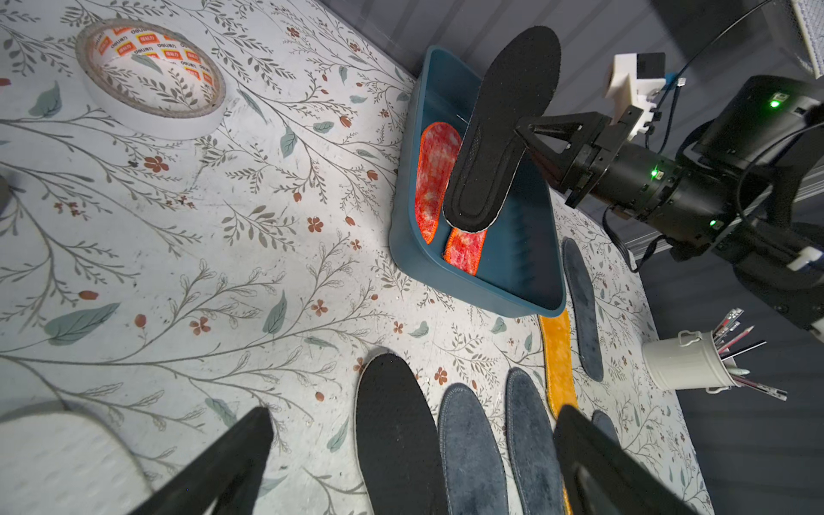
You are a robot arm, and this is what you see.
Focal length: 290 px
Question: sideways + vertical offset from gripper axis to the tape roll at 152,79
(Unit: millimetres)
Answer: Move 223 mm left and 104 mm up.

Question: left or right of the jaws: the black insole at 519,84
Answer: Right.

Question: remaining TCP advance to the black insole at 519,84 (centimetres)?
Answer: Close to 30 cm.

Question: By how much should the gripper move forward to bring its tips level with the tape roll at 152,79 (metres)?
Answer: 0.22 m in the pointing direction.

